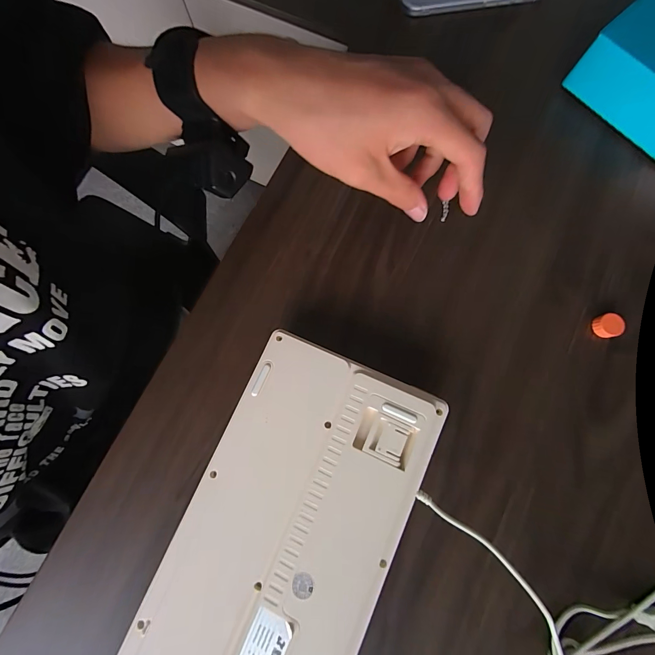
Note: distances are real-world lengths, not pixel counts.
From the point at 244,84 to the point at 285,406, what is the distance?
19.8 cm

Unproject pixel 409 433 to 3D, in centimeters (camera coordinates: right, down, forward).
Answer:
(5.5, 7.2, 22.4)

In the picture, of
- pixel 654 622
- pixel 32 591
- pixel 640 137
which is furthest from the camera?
pixel 640 137

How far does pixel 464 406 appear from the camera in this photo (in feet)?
0.855

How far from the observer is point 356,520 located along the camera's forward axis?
0.706 ft

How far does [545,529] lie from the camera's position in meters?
0.241

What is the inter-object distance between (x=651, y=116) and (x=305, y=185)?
1.001ft

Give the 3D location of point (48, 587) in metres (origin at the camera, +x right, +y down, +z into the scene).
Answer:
(-0.210, 0.195, 0.250)

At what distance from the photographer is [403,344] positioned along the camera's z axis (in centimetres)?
27.1

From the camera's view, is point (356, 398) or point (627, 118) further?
point (627, 118)

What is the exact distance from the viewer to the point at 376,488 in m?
0.218

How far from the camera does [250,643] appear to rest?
0.205 m

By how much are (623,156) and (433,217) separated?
0.192 meters

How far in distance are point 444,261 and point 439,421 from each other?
0.448 feet

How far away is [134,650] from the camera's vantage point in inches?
8.37

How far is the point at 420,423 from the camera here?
0.224m

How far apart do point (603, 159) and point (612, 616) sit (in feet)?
1.206

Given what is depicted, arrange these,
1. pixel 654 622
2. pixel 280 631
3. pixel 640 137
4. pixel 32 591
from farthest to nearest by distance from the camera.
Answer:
1. pixel 640 137
2. pixel 32 591
3. pixel 654 622
4. pixel 280 631

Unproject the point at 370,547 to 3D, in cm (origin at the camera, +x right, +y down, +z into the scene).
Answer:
(2.7, 14.1, 21.3)

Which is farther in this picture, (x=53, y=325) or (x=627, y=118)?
(x=627, y=118)

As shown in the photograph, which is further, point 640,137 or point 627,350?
point 640,137

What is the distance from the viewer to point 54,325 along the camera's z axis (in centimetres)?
21.9

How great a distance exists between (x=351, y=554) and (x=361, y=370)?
117 mm
